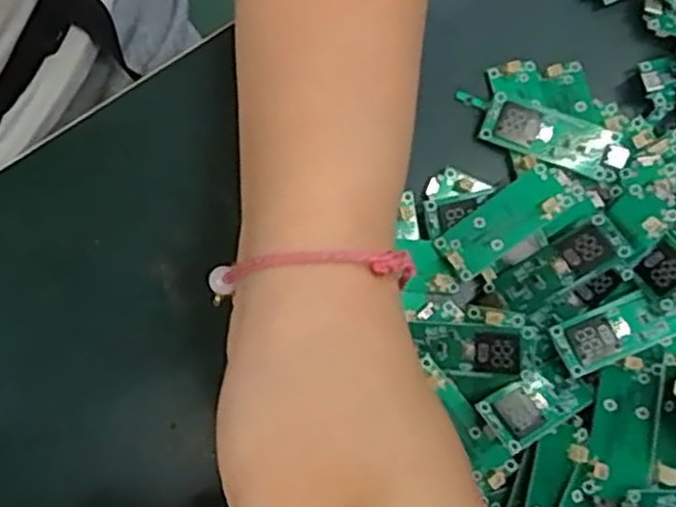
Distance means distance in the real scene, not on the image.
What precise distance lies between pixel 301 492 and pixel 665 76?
22.8 centimetres

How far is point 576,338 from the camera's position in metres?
0.261

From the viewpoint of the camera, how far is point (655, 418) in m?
0.254

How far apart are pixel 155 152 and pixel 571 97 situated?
0.516 feet

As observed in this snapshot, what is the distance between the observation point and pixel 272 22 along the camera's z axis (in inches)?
8.78

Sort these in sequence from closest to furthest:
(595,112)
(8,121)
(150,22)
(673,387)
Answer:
(673,387) < (595,112) < (8,121) < (150,22)

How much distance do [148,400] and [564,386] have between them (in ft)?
0.472

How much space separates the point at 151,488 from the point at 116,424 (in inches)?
0.99

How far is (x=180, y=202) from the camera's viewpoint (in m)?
0.257

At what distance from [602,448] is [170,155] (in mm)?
177

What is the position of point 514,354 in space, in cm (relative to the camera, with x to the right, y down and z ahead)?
(5.8, 3.4, 25.6)

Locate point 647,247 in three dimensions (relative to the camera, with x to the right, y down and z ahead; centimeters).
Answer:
(10.4, -0.2, 26.2)

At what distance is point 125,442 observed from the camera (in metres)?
0.253

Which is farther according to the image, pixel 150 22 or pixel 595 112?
pixel 150 22

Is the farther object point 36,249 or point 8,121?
point 8,121

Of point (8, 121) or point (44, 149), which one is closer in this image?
point (44, 149)

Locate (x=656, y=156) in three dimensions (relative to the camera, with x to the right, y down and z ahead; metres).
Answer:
(0.114, -0.035, 0.277)

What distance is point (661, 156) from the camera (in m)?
0.277

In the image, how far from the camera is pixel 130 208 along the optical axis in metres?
0.257

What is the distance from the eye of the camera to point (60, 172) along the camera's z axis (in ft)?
0.835

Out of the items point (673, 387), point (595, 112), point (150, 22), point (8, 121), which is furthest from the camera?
point (150, 22)

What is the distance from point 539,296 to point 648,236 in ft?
0.136

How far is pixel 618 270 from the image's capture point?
263mm
